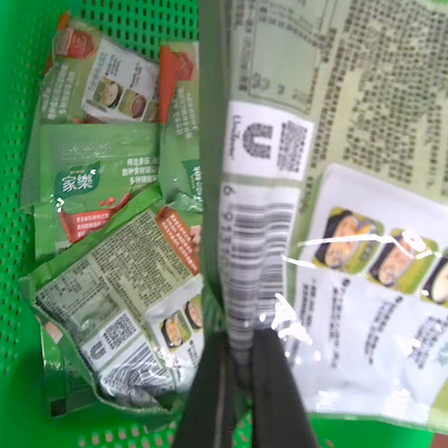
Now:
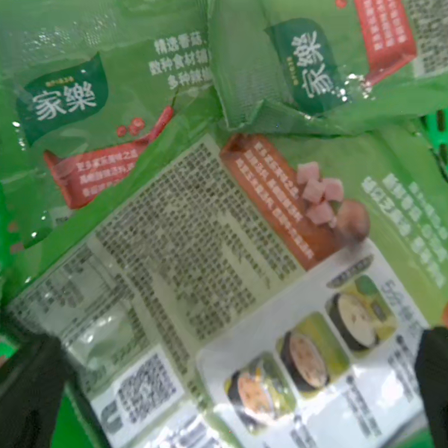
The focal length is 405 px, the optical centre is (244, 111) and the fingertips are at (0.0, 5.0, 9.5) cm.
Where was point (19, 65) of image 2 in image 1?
[59, 161]
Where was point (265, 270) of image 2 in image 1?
[176, 274]
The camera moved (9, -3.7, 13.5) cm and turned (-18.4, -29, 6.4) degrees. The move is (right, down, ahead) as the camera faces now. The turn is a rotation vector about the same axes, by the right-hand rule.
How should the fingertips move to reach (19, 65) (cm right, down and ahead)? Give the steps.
Same point in image 1: (59, 161)
Lens distortion: small
Corrected for the turn = (59, 161) rotated by (18.4, 29, -6.4) degrees = (275, 36)
Parallax in x = 275 − 19 = 256 px
Pixels from centre = 275 − 244 = 31 px
Depth = (focal length × move right − pixels from centre × move ahead) ÷ parallax = (405 × 9 − 31 × 13.5) ÷ 256 = (3645 − 418.5) ÷ 256 = 3226.5 ÷ 256 = 12.6 cm
Right of the camera = (x − centre x) × depth ÷ focal length = (19 − 244) × 12.6 ÷ 405 = -7.0 cm
Down from the camera = (y − centre y) × depth ÷ focal length = (65 − 111) × 12.6 ÷ 405 = -1.4 cm
From the fingertips = (right, down, depth) − fingertips = (-7.0, -1.4, 12.6) − (0.0, 5.0, 9.5) = (-7.0, -6.4, 3.1) cm
Between the fingers? no
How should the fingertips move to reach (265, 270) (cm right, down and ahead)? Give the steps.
Same point in image 1: (176, 274)
Lens distortion: small
Corrected for the turn = (176, 274) rotated by (18.4, 29, -6.4) degrees = (397, 133)
Parallax in y = 133 − 270 = -137 px
Pixels from centre = 133 − 111 = 22 px
Depth = (focal length × move down − pixels from centre × move ahead) ÷ parallax = (405 × (-3.7) − 22 × 13.5) ÷ (-137) = (-1498.5 − 297) ÷ (-137) = -1795.5 ÷ (-137) = 13.1 cm
Right of the camera ≈ 0.7 cm
Down from the camera ≈ 4.8 cm
From the fingertips = (right, down, depth) − fingertips = (0.7, 4.8, 13.1) − (0.0, 5.0, 9.5) = (0.7, -0.2, 3.6) cm
Between the fingers? no
